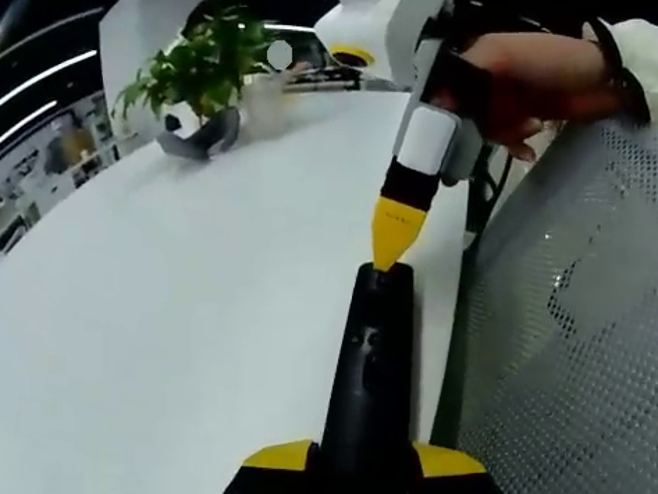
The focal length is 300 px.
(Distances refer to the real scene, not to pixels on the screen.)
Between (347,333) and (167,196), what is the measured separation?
1.210ft

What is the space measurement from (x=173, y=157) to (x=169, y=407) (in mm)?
617

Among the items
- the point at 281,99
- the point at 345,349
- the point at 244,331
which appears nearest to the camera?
the point at 345,349

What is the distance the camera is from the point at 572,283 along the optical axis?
101mm

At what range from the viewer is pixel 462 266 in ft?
0.70

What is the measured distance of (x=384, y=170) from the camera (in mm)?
360

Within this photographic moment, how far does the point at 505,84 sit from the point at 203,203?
32.8 cm

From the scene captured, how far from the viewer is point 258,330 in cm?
17.0

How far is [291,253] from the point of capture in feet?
0.76

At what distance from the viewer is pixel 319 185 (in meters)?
0.33

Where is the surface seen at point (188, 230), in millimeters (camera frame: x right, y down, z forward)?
(-150, -22, 288)

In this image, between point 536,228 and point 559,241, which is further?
point 536,228

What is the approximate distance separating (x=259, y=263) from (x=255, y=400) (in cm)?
11.3

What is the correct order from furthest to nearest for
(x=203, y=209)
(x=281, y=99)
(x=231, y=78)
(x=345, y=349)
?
(x=281, y=99) → (x=231, y=78) → (x=203, y=209) → (x=345, y=349)

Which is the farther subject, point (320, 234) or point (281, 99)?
point (281, 99)

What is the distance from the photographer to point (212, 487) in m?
0.09

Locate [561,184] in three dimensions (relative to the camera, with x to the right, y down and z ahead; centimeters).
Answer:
(13.4, -4.4, 13.2)

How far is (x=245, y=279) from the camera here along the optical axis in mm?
212

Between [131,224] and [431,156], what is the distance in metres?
0.38

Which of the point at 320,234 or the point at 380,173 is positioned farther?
the point at 380,173

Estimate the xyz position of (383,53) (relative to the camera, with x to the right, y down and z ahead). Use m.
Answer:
(0.025, -0.106, 0.132)

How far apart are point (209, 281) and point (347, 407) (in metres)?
0.15

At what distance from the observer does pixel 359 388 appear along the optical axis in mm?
105
